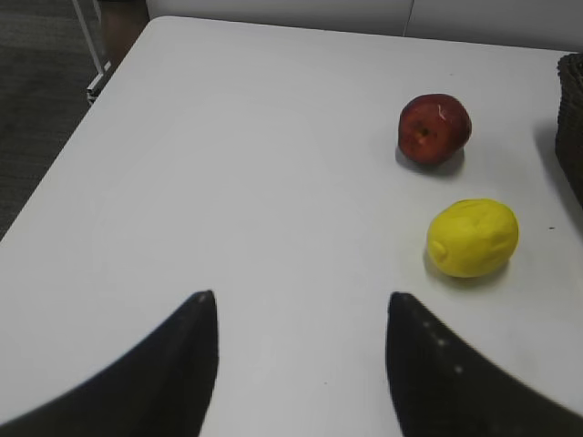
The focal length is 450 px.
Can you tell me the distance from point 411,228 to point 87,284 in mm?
280

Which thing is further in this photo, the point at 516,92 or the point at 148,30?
the point at 148,30

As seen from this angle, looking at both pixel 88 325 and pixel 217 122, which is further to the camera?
pixel 217 122

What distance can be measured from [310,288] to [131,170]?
0.219 m

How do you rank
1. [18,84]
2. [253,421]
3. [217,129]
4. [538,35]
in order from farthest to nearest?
[18,84]
[538,35]
[217,129]
[253,421]

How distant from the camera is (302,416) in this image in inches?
12.06

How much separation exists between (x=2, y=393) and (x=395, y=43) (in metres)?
0.565

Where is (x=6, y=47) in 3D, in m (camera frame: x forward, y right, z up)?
(1.898, -1.197, 0.656)

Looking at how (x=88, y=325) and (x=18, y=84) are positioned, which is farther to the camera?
(x=18, y=84)

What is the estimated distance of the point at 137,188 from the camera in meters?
0.434

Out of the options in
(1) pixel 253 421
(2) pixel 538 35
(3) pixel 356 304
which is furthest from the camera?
(2) pixel 538 35

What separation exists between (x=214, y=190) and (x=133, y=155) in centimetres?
10.0

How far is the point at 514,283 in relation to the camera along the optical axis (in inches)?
14.42

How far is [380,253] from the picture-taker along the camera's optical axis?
0.385 metres

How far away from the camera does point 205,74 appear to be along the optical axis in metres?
0.553

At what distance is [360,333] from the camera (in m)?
0.340

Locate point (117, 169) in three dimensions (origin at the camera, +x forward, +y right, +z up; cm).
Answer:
(44.9, -17.4, 3.4)

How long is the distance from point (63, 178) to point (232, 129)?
6.89 inches

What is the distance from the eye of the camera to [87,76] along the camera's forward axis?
1.766m

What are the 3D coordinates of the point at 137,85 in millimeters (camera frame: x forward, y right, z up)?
(539, -185, 142)

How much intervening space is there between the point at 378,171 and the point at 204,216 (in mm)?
177

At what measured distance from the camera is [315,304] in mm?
355

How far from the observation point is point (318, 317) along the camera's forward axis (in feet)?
1.144
